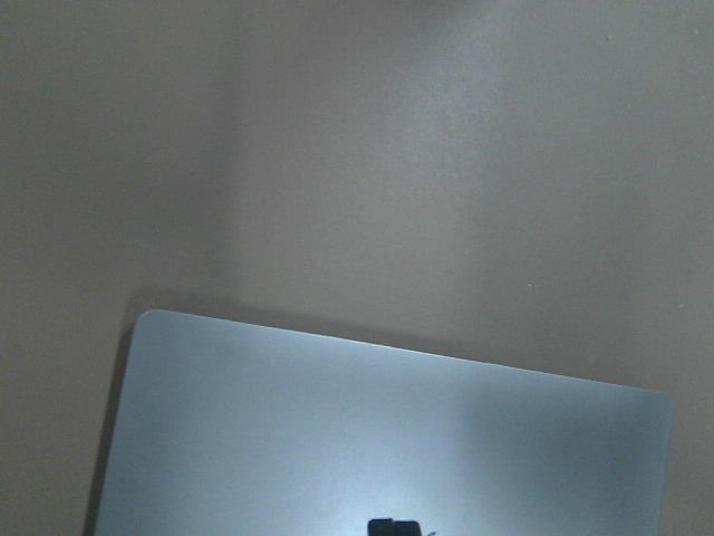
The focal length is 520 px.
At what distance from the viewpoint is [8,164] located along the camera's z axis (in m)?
0.23

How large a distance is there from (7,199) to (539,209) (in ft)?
0.89

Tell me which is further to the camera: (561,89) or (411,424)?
(561,89)

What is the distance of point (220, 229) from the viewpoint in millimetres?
253

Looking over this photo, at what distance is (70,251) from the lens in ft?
0.77

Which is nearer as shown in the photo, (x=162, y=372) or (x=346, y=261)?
(x=162, y=372)

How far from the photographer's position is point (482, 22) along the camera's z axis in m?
0.30

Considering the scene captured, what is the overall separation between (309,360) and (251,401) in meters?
0.03

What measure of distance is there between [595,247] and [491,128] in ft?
0.31

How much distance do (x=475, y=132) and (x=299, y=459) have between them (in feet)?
0.66

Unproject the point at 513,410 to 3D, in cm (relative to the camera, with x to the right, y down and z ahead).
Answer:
(8.6, 7.7, 28.5)

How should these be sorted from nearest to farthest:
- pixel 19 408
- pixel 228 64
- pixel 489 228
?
1. pixel 19 408
2. pixel 228 64
3. pixel 489 228

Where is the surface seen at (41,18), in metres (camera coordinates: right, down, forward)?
(-0.145, -0.116, 0.236)

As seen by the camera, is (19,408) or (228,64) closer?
(19,408)

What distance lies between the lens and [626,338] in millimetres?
315

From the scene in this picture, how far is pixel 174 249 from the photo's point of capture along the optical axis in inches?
9.74

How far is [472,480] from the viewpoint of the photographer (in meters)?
0.28

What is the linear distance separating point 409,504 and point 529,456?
0.240 feet

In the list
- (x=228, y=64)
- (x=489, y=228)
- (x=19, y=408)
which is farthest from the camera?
(x=489, y=228)

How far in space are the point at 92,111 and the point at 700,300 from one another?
0.37 metres

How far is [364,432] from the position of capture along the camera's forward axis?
0.26m

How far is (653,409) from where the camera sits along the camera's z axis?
312 millimetres

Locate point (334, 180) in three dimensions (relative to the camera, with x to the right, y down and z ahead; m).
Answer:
(-0.012, -0.047, 0.270)
